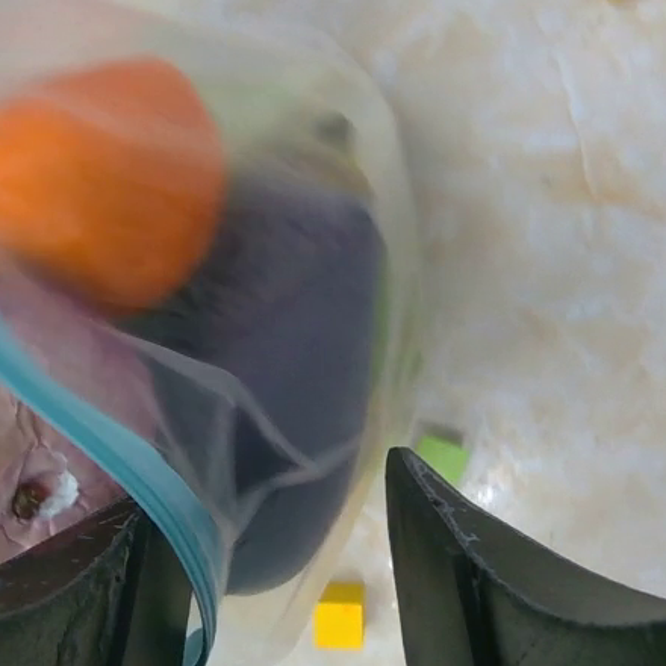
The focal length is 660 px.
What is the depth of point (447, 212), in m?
0.328
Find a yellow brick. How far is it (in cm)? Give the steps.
Pixel: (341, 609)
Edges: (339, 583), (339, 648)
Size in the image = 648 − 583 = 65 px
True size ≈ 3.2 cm
Distance from the camera = focal length × true size / size in the image = 660 × 3.2 / 65 = 32.5 cm
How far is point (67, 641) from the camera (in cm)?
6.3
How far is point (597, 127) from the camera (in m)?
0.314
